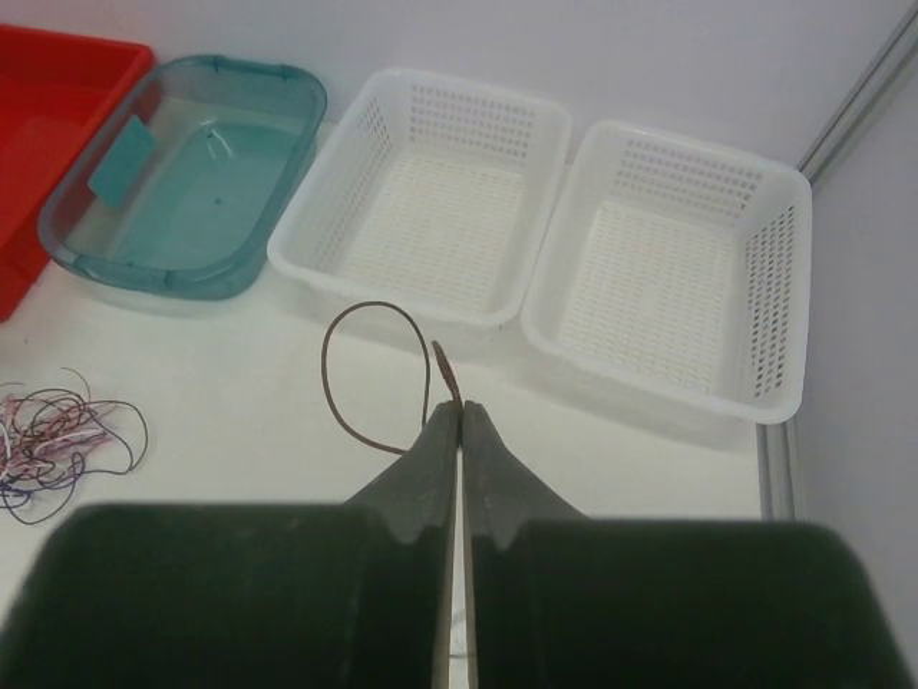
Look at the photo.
[request] Toward the white basket at pixel x=670, y=286: must the red plastic tray at pixel x=65, y=82 shift left or right in the frame?
[reply] right
[request] The white basket at pixel x=670, y=286 is the target. Which way does the teal plastic tub at pixel x=169, y=204 have to move in the image to reach it, right or left?
[reply] right
[request] Does the white basket at pixel x=670, y=286 measure under 7 inches across?
[reply] no
[request] For the red plastic tray at pixel x=65, y=82 to reach the teal plastic tub at pixel x=169, y=204, which vertical direction in the image does it need to move?
[reply] down
[request] With the red plastic tray at pixel x=65, y=82 as the fixed target, is the white basket at pixel x=670, y=286 moved down or up in the image?
[reply] up
